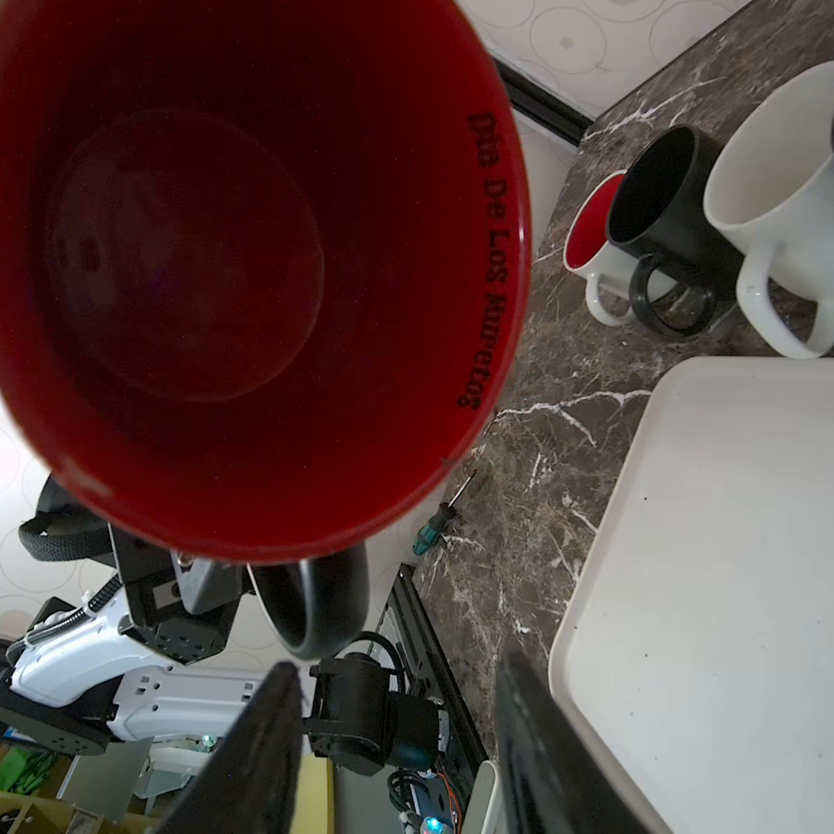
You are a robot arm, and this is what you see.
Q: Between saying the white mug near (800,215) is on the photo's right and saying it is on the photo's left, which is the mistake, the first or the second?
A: the second
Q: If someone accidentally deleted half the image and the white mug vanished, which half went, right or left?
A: right
